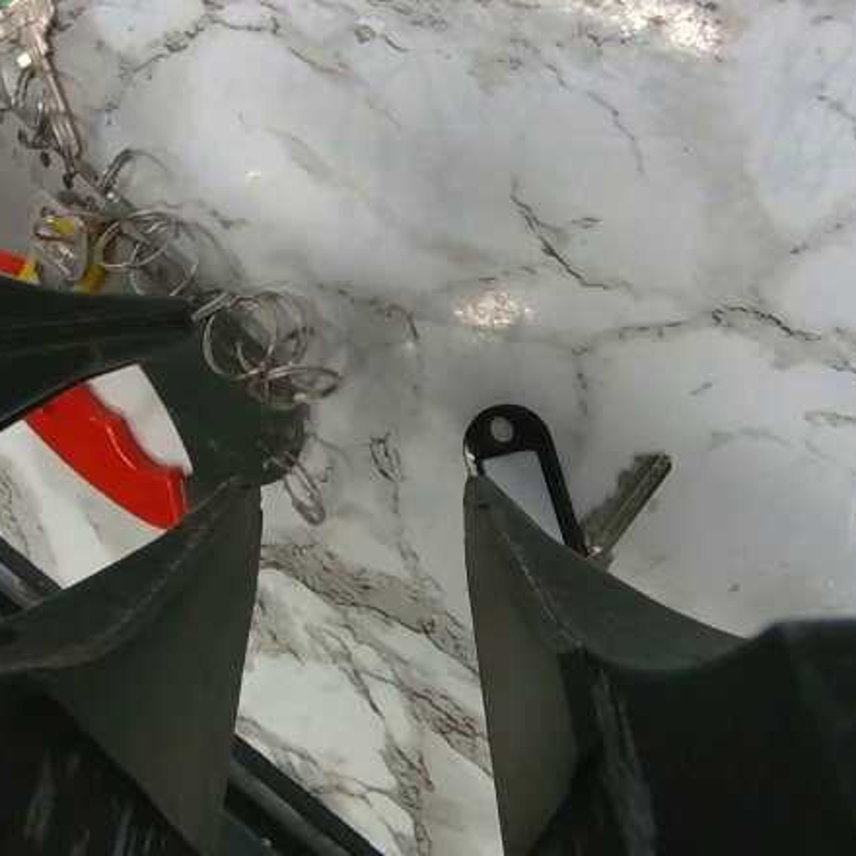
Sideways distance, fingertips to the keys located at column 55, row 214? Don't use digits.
nine centimetres left
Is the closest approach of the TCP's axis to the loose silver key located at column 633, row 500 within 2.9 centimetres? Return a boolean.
false
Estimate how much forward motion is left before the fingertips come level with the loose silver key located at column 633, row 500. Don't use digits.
one centimetre
